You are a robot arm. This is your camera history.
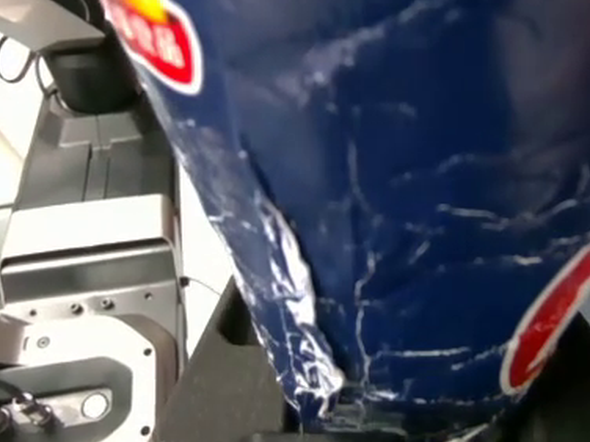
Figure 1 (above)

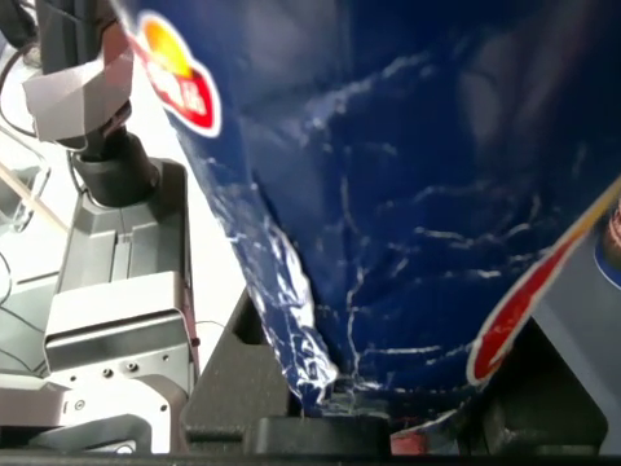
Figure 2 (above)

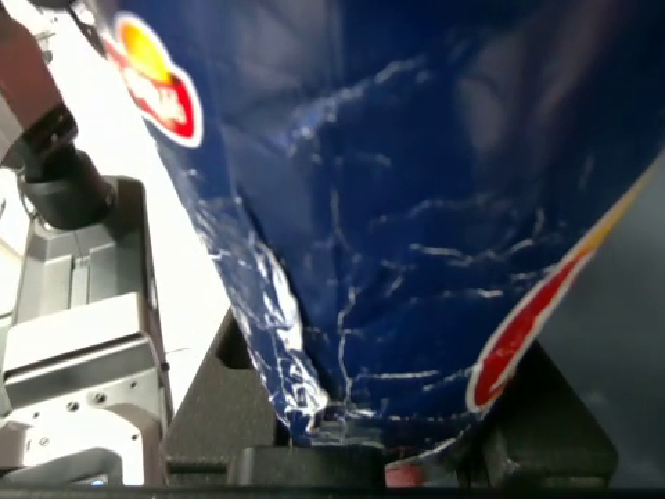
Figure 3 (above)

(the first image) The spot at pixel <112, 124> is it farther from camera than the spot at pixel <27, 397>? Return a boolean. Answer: True
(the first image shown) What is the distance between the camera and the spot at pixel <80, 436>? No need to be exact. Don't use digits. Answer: Fourteen inches.
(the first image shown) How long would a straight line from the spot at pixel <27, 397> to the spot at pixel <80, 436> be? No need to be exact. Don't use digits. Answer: Two inches.
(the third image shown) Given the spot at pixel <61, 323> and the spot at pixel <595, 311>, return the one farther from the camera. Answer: The spot at pixel <61, 323>.
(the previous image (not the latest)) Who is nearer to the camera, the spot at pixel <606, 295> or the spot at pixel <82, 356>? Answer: The spot at pixel <606, 295>.
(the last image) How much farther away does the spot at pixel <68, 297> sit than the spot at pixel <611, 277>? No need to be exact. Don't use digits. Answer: Seven inches.
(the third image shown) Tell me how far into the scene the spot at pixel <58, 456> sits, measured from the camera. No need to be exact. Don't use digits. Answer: Fifteen inches.
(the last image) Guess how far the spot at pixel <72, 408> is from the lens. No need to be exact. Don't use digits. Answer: Sixteen inches.
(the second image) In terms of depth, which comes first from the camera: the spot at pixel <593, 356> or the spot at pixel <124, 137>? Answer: The spot at pixel <593, 356>.
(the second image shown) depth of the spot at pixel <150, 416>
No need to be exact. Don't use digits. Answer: Fifteen inches.
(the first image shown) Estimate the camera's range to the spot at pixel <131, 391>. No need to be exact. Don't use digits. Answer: Fifteen inches.
